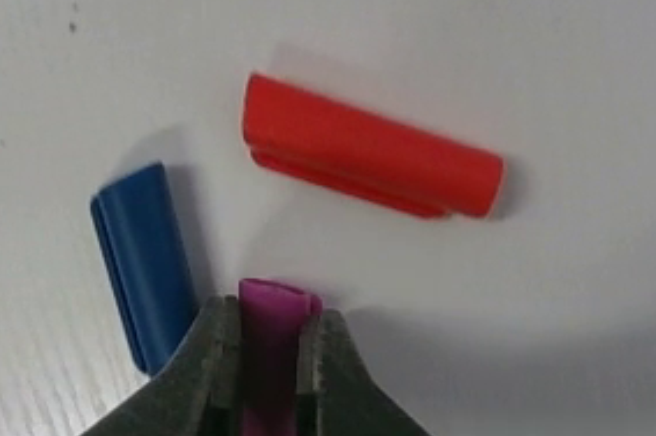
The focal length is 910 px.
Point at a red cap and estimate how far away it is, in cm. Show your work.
Pixel: (307, 135)
Edges: (244, 114), (495, 198)
Apparent size = √((495 - 244)² + (198 - 114)²) = 265 px
Actual size ≈ 4.1 cm
Distance = focal length × actual size / apparent size = 910 × 4.1 / 265 = 14.1 cm
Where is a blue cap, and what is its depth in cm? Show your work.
Pixel: (135, 221)
Edges: (110, 280), (187, 260)
Apparent size = √((187 - 110)² + (280 - 260)²) = 80 px
Actual size ≈ 1.4 cm
Distance = focal length × actual size / apparent size = 910 × 1.4 / 80 = 15.9 cm
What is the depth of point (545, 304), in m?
0.152
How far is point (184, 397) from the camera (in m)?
0.102
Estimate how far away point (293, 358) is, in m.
0.145
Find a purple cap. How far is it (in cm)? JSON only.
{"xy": [274, 309], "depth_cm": 14.7}
